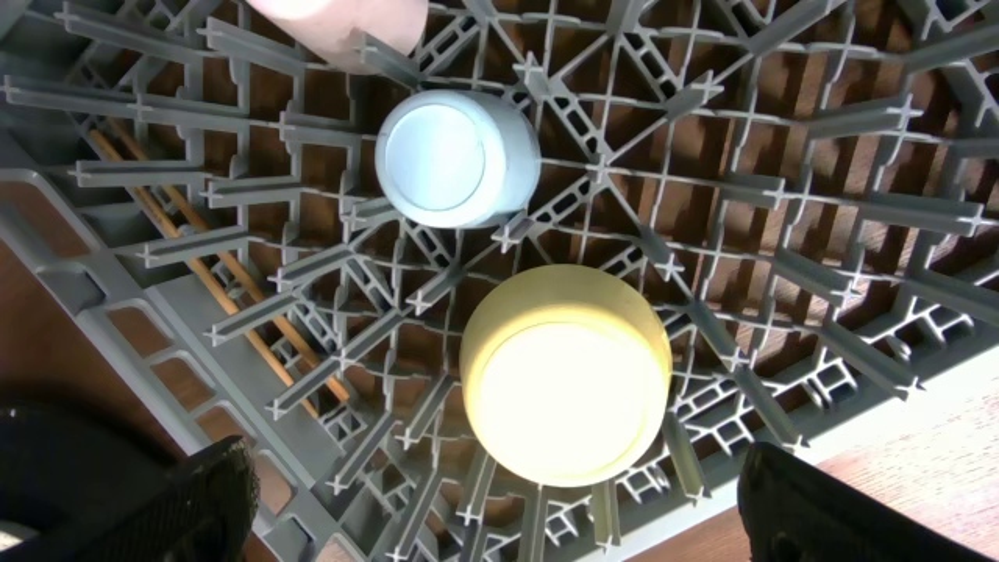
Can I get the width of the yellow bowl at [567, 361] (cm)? Roughly 10.1 centimetres.
